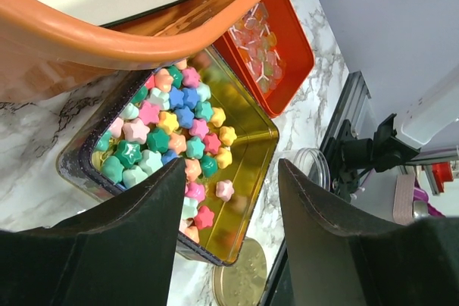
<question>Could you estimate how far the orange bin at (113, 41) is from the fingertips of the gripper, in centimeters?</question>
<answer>~8.2 cm</answer>
